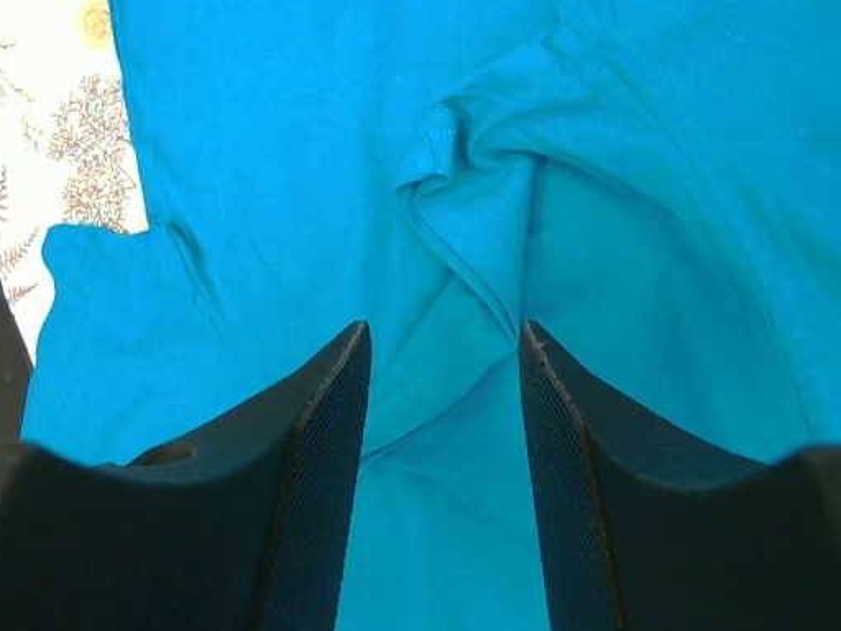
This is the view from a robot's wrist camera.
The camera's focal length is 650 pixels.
Query: L/R offset to the teal cloth at column 698, row 165 from the tips? Give it in inches.
Result: Probably 3.2 in right.
Query: Project the fingertip-to-teal cloth at column 698, row 165 vector onto the approach axis: how long is it? Give it in inches.
Result: Approximately 2.8 in.
